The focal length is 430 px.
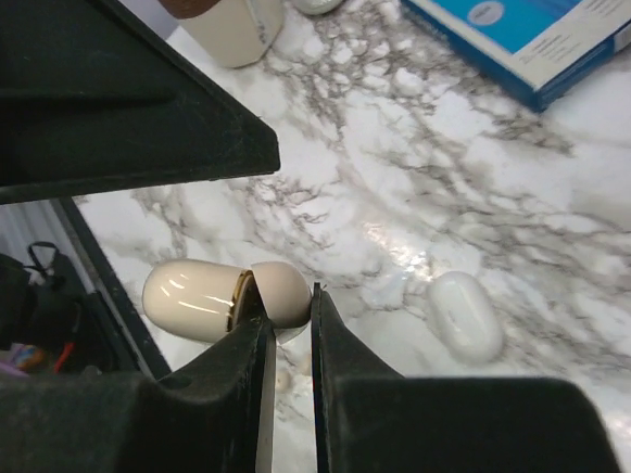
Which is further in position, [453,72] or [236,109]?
[453,72]

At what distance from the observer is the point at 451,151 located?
373mm

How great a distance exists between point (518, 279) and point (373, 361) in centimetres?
26.8

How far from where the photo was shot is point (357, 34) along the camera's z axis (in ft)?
1.537

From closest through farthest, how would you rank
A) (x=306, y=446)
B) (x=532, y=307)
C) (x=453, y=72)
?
(x=532, y=307), (x=306, y=446), (x=453, y=72)

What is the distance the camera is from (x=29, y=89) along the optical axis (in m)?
0.104

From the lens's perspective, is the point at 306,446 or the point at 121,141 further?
the point at 306,446

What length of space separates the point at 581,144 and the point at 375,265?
0.186 m

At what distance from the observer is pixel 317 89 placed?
46.5 cm

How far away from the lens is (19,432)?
3.1 centimetres

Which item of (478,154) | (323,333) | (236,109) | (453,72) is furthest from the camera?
(453,72)

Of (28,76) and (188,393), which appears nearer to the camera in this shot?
(188,393)

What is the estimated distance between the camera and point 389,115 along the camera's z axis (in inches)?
16.29

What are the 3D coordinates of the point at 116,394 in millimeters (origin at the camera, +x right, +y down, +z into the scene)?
(-16, 13, 34)

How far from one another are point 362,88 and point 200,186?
0.210m

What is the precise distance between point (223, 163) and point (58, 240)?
556 mm

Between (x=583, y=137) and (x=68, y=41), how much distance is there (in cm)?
35.2

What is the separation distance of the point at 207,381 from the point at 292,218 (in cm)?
35.0

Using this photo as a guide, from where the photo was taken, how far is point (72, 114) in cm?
10.9

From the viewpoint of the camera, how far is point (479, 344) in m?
0.289

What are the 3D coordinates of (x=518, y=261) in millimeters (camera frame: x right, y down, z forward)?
(152, 19, 319)

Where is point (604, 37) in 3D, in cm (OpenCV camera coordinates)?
(21.5, -14.9, 31.8)

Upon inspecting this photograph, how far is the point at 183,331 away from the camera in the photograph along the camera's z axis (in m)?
0.122
